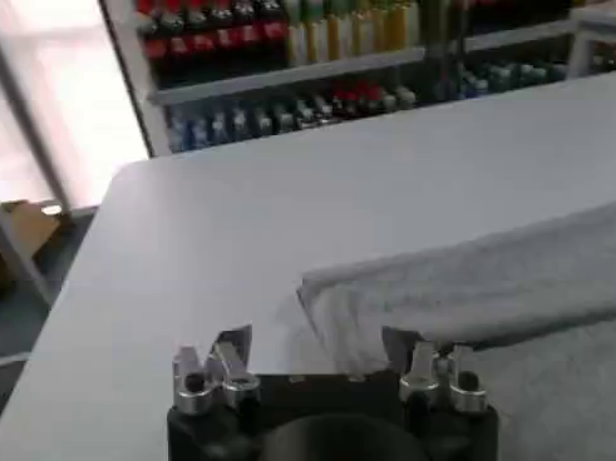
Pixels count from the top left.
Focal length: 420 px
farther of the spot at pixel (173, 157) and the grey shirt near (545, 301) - The spot at pixel (173, 157)
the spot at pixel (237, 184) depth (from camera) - 494 mm
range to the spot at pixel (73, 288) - 357 mm
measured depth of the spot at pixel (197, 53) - 1229 mm
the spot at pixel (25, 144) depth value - 1834 mm
